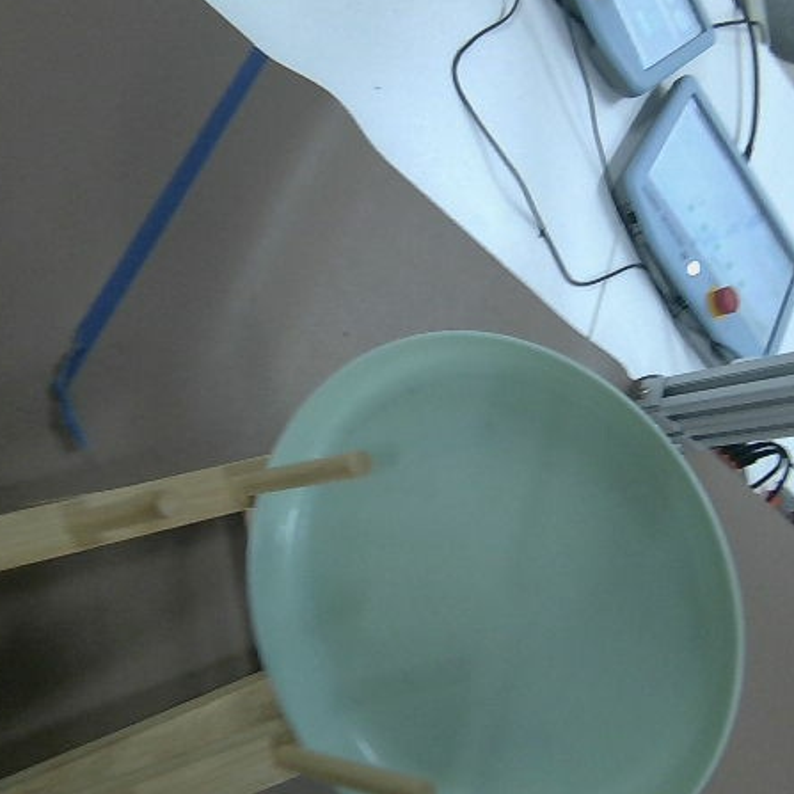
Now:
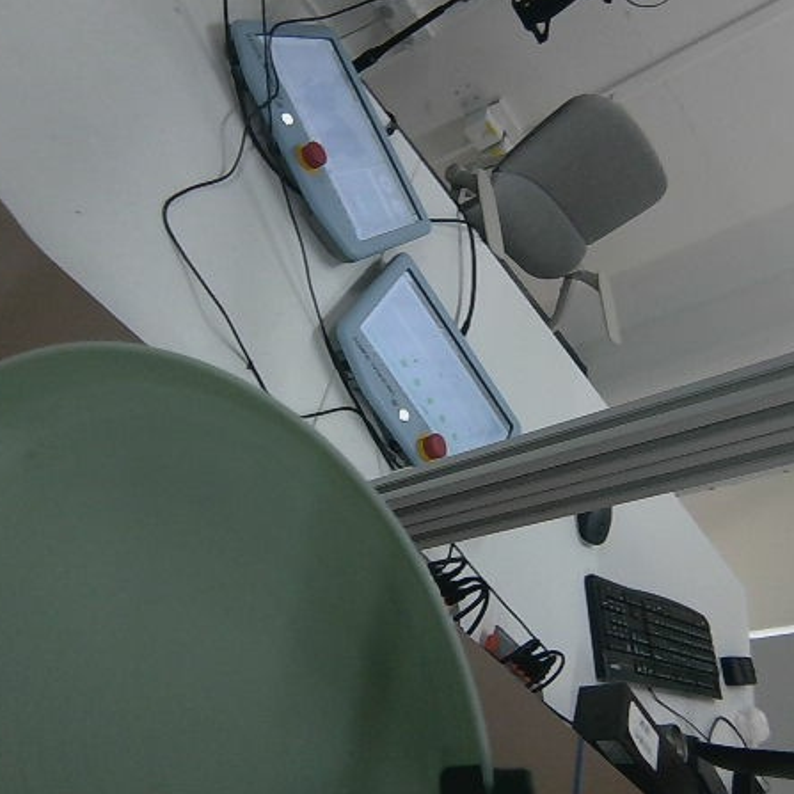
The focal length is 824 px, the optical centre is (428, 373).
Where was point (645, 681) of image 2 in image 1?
out of view
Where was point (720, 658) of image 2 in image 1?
out of view
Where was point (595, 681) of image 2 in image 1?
out of view
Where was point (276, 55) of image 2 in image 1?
out of view
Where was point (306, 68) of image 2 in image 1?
out of view
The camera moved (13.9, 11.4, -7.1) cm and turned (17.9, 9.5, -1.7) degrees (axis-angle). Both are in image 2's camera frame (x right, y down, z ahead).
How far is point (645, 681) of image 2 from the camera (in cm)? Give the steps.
Same point in image 1: out of view, so can't triangulate
Depth ≈ 102.0 cm
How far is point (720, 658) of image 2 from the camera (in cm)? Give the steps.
Same point in image 1: out of view, so can't triangulate
Depth ≈ 118.0 cm
